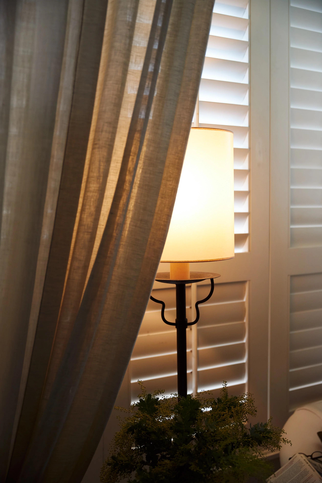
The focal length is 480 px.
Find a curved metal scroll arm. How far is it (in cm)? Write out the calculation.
Position in the image: (202, 302)
Opposite edges: (190, 325), (213, 278)
Span in pixels = √((213 − 190)² + (325 − 278)²) = 52 px
Actual span ≈ 14.3 cm
Depth = focal length × actual span ÷ span in pixels = 480 × 14.3 ÷ 52 = 132.0 cm
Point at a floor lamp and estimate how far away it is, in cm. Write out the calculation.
Position in the image: (198, 224)
Opposite edges: (179, 396), (216, 129)
Span in pixels = √((216 − 179)² + (396 − 129)²) = 270 px
Actual span ≈ 64.4 cm
Depth = focal length × actual span ÷ span in pixels = 480 × 64.4 ÷ 270 = 114.5 cm
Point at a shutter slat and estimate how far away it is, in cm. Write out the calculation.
Position in the image: (158, 344)
Opposite edges: (133, 349), (190, 337)
Span in pixels = √((190 − 133)² + (349 − 337)²) = 58 px
Actual span ≈ 19.1 cm
Depth = focal length × actual span ÷ span in pixels = 480 × 19.1 ÷ 58 = 158.1 cm
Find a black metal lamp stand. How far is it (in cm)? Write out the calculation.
Position in the image: (183, 320)
Opposite edges: (178, 395), (190, 272)
Span in pixels = √((190 − 178)² + (395 − 272)²) = 124 px
Actual span ≈ 32.9 cm
Depth = focal length × actual span ÷ span in pixels = 480 × 32.9 ÷ 124 = 127.4 cm
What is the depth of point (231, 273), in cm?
167.5
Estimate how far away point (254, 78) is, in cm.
166.1
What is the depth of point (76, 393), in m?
1.050
